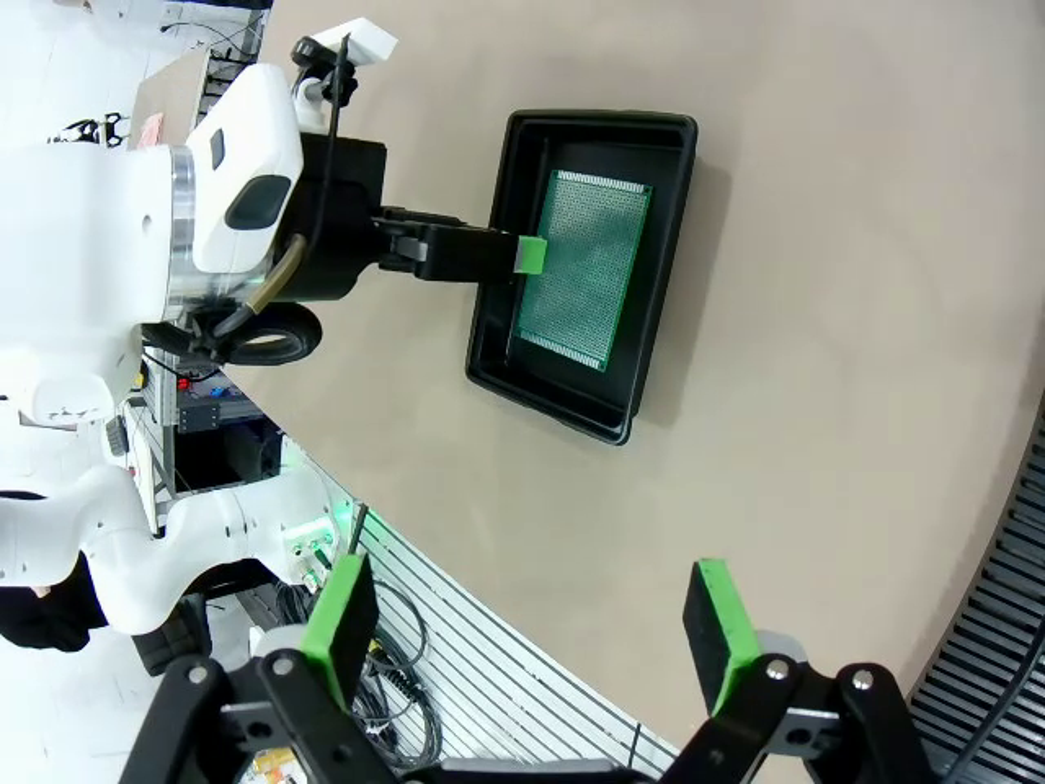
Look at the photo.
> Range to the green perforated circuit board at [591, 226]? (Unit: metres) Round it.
Approx. 0.36 m.
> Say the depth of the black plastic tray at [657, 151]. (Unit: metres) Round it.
Approx. 0.33 m.
